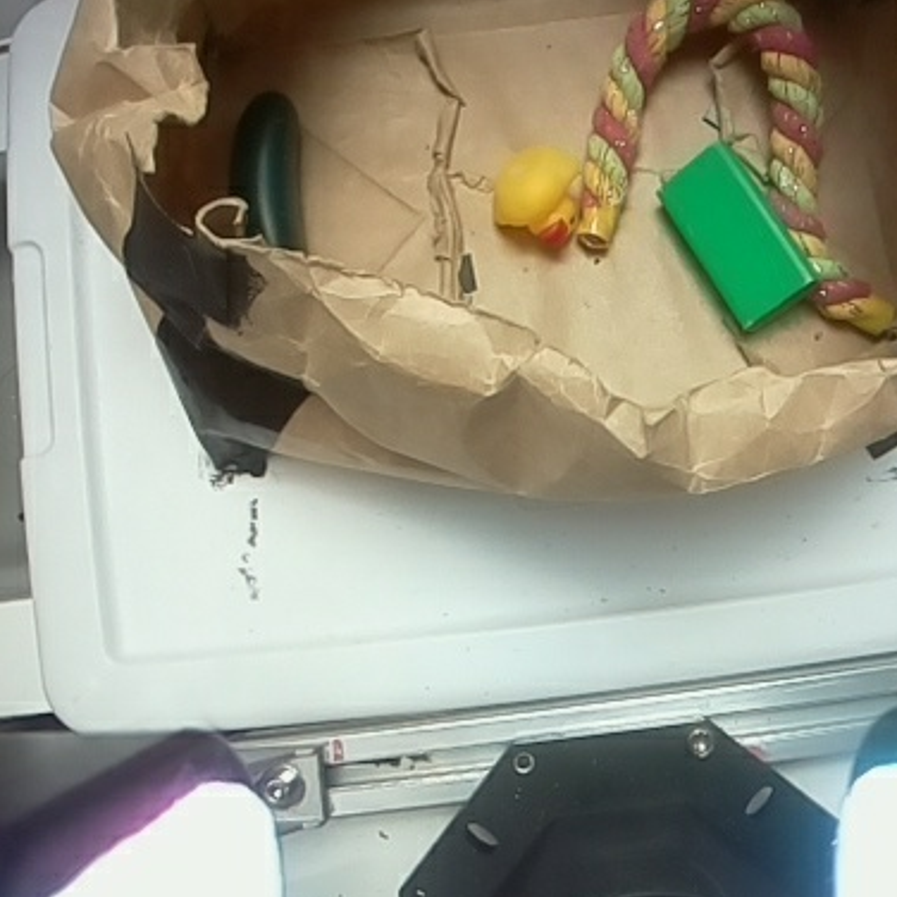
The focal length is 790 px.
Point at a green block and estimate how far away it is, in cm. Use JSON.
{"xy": [716, 203], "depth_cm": 27.1}
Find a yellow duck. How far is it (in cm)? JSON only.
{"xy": [535, 187], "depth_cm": 27.0}
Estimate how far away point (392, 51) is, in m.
0.294
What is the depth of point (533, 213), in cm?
27.3
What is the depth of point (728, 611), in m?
0.279
